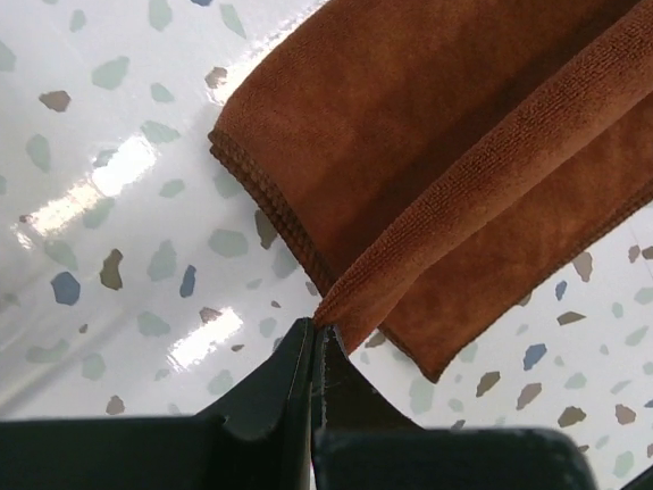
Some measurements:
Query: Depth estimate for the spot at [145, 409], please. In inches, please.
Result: 8.8
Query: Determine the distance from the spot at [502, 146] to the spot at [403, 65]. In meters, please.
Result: 0.084
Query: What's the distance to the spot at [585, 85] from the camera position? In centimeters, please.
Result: 12.3
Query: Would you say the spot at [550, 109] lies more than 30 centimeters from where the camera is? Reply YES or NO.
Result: NO
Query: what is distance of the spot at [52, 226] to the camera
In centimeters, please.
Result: 19.7
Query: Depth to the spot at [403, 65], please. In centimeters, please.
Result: 19.4
